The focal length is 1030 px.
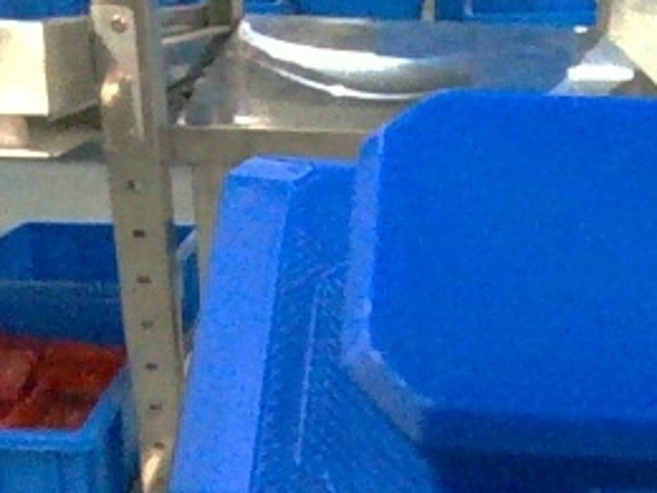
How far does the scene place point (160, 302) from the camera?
1046mm

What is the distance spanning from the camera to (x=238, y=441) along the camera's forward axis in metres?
0.07

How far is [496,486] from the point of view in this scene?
0.06 meters

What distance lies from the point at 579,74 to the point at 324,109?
0.36 metres

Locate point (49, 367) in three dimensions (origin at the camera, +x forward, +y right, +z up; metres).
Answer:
(1.360, -0.367, -0.162)

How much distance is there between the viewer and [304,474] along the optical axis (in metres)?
0.06

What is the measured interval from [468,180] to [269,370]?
0.73 inches

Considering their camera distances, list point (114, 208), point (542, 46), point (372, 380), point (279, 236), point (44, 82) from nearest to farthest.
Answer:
1. point (372, 380)
2. point (279, 236)
3. point (44, 82)
4. point (114, 208)
5. point (542, 46)

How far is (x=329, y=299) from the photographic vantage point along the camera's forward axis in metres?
0.08

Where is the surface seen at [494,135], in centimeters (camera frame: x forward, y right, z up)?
(6.8, 1.1, 0.7)

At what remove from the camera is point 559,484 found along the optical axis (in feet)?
0.20

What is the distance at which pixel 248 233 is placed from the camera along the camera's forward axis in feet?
0.26

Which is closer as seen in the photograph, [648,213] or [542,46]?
[648,213]

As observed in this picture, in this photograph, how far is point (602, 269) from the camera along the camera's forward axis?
60 millimetres

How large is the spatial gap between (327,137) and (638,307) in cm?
99.1

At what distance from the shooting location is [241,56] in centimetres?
135.0

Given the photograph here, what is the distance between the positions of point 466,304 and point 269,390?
0.056 ft

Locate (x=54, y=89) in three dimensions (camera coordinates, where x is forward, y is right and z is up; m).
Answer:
(0.847, -0.215, 0.121)

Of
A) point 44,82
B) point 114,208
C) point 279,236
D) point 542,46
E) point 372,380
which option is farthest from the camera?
point 542,46

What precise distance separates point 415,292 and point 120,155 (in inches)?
37.25

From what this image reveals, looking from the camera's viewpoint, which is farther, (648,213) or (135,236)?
(135,236)

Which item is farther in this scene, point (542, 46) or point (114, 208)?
point (542, 46)
